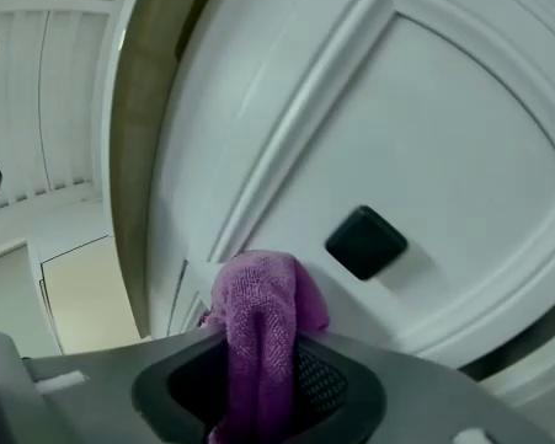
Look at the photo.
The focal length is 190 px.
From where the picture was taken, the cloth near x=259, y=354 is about 7.8cm away.
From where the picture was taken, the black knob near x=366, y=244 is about 7.9cm away.
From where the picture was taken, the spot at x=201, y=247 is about 16.3cm away.
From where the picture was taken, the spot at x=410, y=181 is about 7.6cm away.
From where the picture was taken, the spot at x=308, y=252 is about 11.3cm away.
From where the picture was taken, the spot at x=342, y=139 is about 8.7cm away.
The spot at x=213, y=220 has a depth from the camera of 14.5cm.
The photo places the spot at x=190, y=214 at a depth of 16.4cm.
